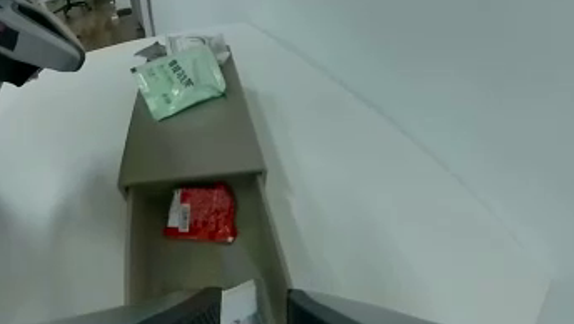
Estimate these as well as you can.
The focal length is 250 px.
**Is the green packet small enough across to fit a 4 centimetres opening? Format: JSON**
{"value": false}

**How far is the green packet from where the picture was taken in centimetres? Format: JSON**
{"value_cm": 25.6}

